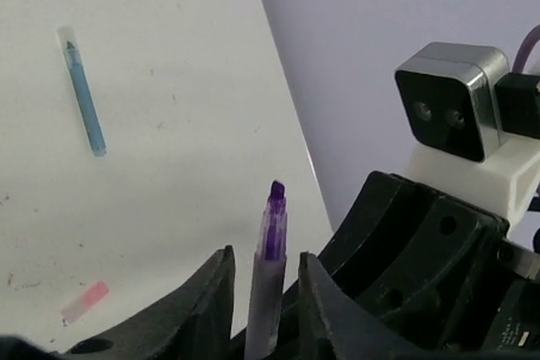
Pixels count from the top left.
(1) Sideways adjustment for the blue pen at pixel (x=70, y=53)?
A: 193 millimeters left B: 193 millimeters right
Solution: A
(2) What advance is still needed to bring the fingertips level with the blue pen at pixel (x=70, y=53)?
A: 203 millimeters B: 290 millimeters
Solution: B
